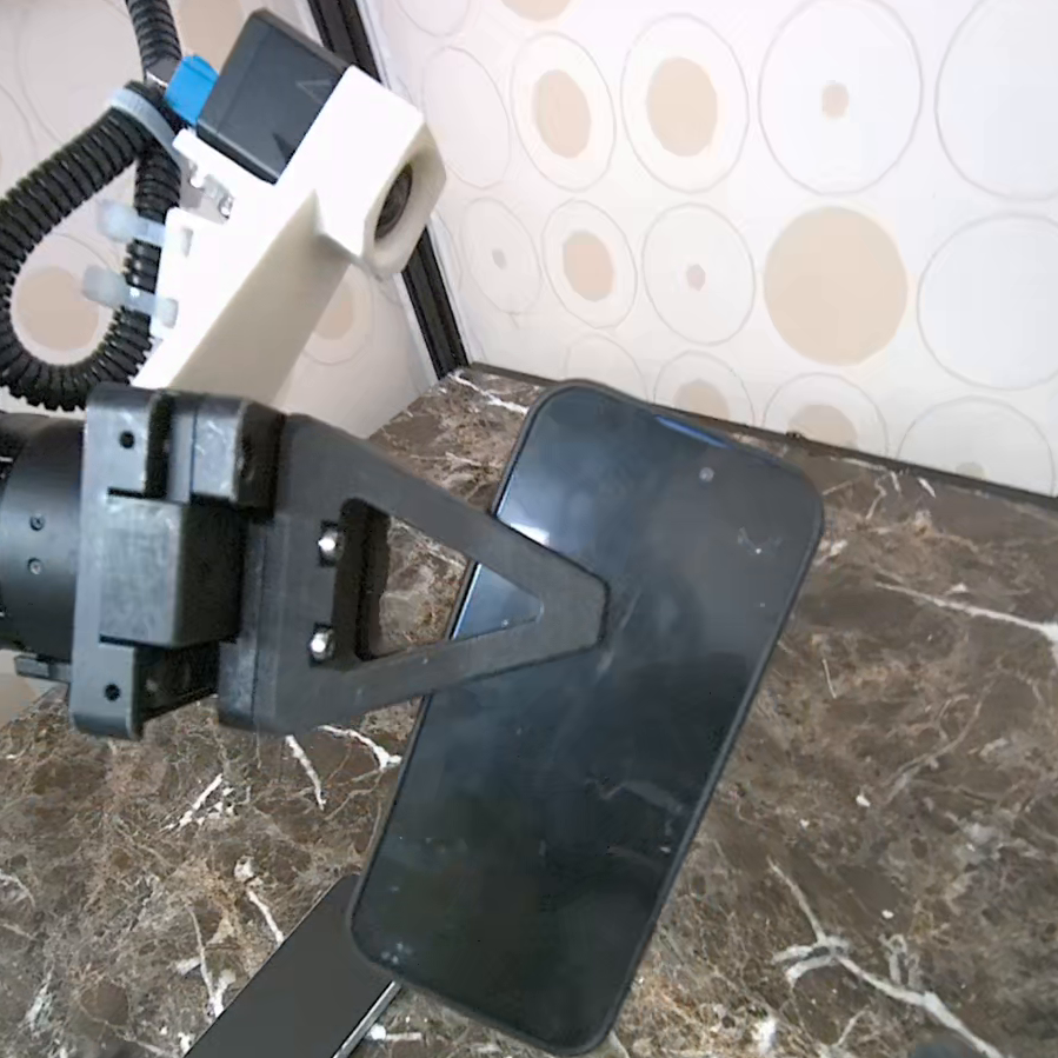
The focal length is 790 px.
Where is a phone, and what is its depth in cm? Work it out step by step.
Location: (563, 765)
Edge pixels: (452, 1004), (697, 424)
Span in pixels = √((697 − 452)² + (1004 − 424)²) = 630 px
Actual span ≈ 14.8 cm
Depth = focal length × actual span / span in pixels = 790 × 14.8 / 630 = 18.6 cm
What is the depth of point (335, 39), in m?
0.694
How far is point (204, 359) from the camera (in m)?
0.178
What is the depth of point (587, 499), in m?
0.186
